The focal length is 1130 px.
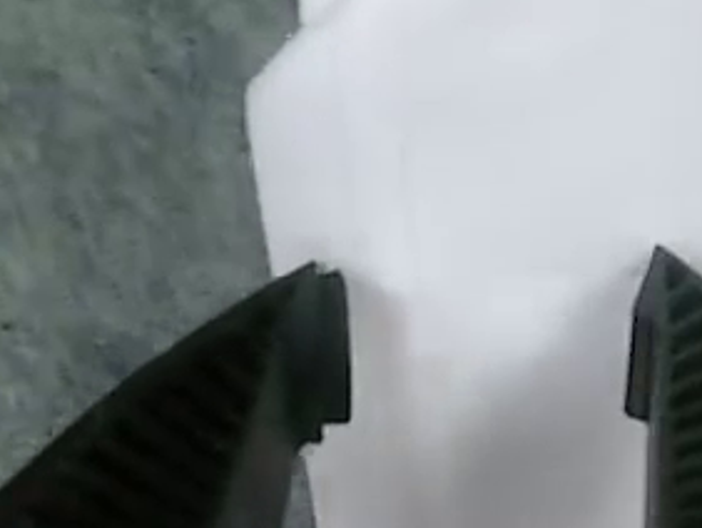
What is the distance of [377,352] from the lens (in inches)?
5.63

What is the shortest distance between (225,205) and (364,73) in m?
0.022

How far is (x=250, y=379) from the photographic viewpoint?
4.47 inches

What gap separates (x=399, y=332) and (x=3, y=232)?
0.158ft

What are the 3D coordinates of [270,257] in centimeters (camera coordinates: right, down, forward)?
(-1.0, -0.1, 13.5)

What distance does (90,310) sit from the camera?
13.7cm

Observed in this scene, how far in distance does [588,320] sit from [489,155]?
0.083ft

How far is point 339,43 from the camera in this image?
0.405 feet

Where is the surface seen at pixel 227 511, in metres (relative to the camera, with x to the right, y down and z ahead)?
(-0.010, 0.021, 0.099)

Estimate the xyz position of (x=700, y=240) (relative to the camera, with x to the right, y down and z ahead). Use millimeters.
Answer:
(42, -3, 135)

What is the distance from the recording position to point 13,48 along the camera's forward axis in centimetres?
12.0

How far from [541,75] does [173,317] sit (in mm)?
53

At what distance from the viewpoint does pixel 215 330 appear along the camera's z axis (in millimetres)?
120

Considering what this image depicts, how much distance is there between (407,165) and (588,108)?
0.87 inches

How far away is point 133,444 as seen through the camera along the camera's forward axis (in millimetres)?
104

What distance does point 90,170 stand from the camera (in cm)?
12.8

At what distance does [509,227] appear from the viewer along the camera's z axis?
13.4 centimetres

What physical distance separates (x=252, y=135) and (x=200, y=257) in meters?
0.016
